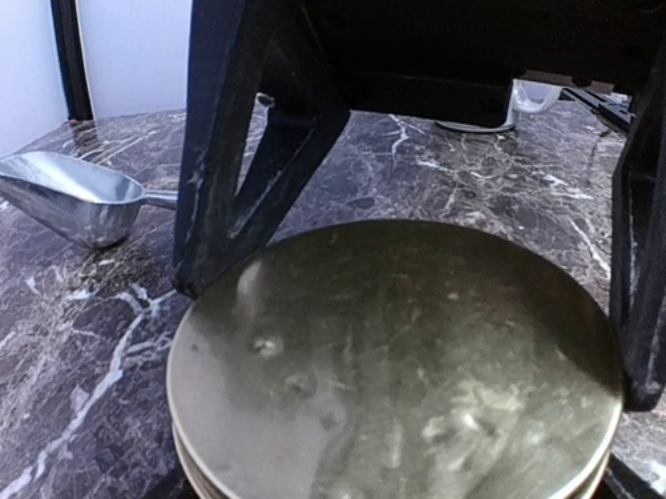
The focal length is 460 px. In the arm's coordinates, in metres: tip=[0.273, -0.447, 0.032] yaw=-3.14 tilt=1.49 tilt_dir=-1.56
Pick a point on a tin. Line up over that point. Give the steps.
Tin: at (398, 371)
Going straight down, the gripper lands at: (396, 469)
Gap right in the picture ≈ 0.001 m
Gap up in the picture ≈ -0.004 m
Picture right, in the arm's axes = (cos(yaw), sin(yaw)) = (cos(-3.14), sin(-3.14)) = (-1.000, -0.002)
Picture up, in the arm's axes = (-sin(yaw), cos(yaw)) = (0.002, -1.000)
Move = gap right × picture right + gap up × picture up = 0.001 × (-1.000, -0.002) + (-0.004) × (0.002, -1.000) = (-0.001, 0.004) m
Target = tip + move = (0.273, -0.447) + (-0.001, 0.004) = (0.272, -0.443) m
Distance to move = √((-0.001)² + 0.004²) = 0.004 m
Already lined up (within 0.02 m)? 0.004 < 0.02, so yes
